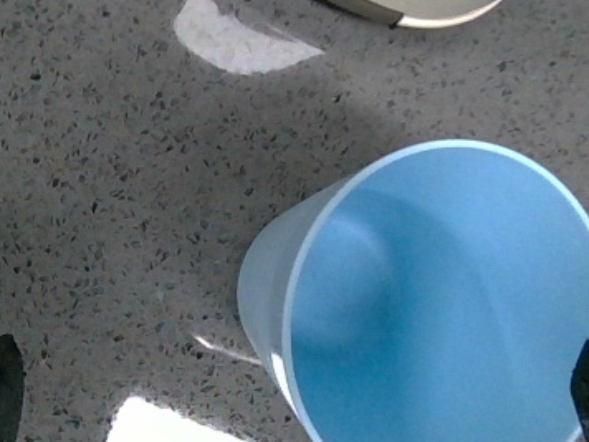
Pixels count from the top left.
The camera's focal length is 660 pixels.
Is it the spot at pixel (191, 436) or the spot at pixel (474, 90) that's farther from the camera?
Of the spot at pixel (191, 436) and the spot at pixel (474, 90), the one sitting further away is the spot at pixel (474, 90).
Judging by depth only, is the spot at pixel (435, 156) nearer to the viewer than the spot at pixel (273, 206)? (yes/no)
yes
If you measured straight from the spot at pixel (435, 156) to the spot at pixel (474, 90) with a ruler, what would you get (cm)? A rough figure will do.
The vector from the spot at pixel (435, 156) to the spot at pixel (474, 90) has a length of 11 cm.
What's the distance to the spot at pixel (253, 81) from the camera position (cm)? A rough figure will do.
The spot at pixel (253, 81) has a depth from the camera of 21 cm.
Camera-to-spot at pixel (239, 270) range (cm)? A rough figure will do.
The distance from the camera to the spot at pixel (239, 270) comes out to 21 cm.
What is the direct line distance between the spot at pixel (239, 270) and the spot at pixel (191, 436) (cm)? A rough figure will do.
Going straight from the spot at pixel (239, 270) to the spot at pixel (191, 436) covers 5 cm.
